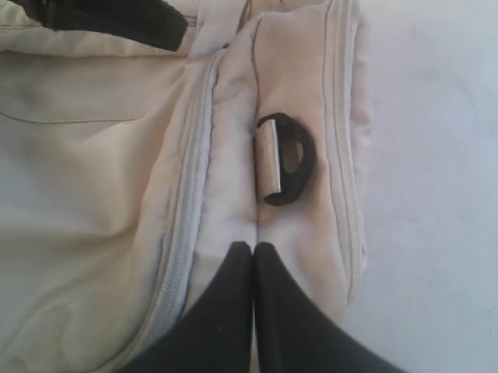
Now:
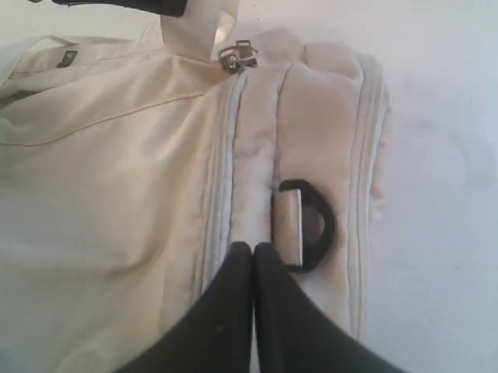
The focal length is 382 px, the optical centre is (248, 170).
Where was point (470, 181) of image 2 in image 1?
[478, 129]
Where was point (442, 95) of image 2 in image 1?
[448, 40]
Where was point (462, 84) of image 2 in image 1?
[470, 28]
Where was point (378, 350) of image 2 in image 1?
[381, 303]
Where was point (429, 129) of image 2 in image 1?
[435, 76]
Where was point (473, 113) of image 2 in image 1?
[481, 57]
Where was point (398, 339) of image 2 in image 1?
[402, 293]
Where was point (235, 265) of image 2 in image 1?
on the gripper
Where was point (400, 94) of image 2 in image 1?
[404, 40]
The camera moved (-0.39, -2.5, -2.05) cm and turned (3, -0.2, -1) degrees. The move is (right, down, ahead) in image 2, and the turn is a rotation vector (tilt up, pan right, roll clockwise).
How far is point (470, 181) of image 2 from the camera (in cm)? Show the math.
Match in image 1: (478, 129)
Lens distortion: small
Without the rotation = (478, 129) rotated by (-3, 0.2, 1) degrees = (479, 153)
Parallax in y = 153 - 181 = -28 px
Pixels from centre = 153 - 170 = -17 px
Depth = (focal length * move down - pixels from centre * move ahead) / parallax = (382 * (-2.5) - (-17) * (-2.05)) / (-28) = (-955 - 34.85) / (-28) = -989.85 / (-28) = 35.4 cm
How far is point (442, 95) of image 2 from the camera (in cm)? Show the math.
Match in image 1: (448, 40)
Lens distortion: small
Without the rotation = (448, 40) rotated by (-3, 0.2, 1) degrees = (449, 65)
Parallax in y = 65 - 95 = -30 px
Pixels from centre = 65 - 170 = -105 px
Depth = (focal length * move down - pixels from centre * move ahead) / parallax = (382 * (-2.5) - (-105) * (-2.05)) / (-30) = (-955 - 215.25) / (-30) = -1170.25 / (-30) = 39.0 cm
